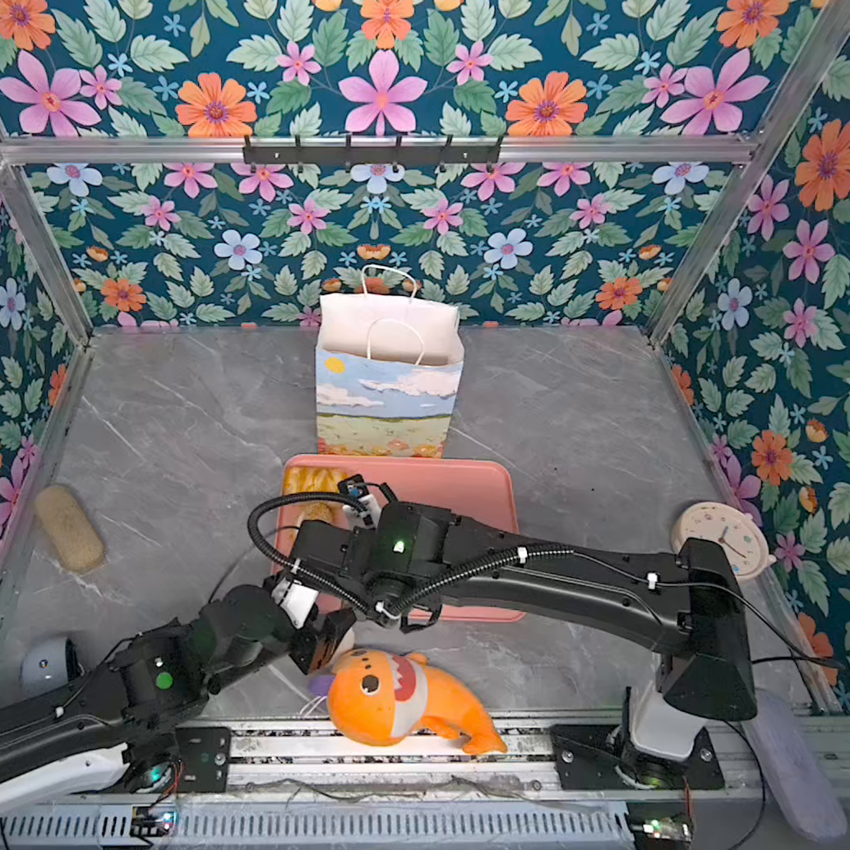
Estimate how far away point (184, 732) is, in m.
0.778
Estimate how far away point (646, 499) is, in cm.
99.1
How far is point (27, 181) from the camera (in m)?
1.009
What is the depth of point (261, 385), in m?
1.152
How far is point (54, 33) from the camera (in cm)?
82.7
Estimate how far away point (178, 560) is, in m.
0.931
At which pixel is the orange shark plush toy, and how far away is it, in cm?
(375, 696), 71.8 cm
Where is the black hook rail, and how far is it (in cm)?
(252, 154), 93.6 cm
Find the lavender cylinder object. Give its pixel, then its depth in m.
(806, 794), 0.703 m
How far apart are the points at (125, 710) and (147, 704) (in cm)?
2.0
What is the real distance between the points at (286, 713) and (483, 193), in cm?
86.3
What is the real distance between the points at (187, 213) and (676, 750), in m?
1.015
